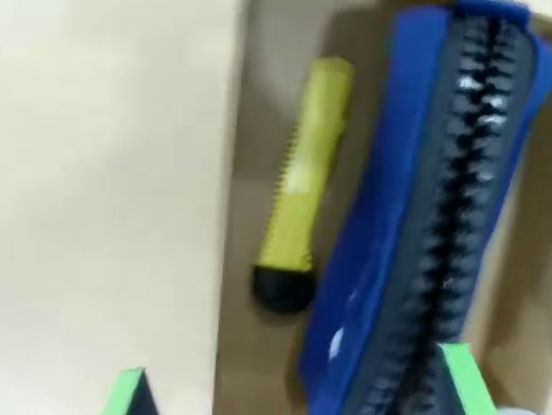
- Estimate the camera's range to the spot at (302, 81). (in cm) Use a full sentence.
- The spot at (302, 81) sits 27.6 cm from the camera.
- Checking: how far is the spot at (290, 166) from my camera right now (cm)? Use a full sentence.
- The distance between the lens and the spot at (290, 166) is 27.8 cm.
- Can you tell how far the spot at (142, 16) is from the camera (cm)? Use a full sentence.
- Looking through the camera, the spot at (142, 16) is about 18.4 cm away.
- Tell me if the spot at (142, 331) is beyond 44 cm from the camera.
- No.
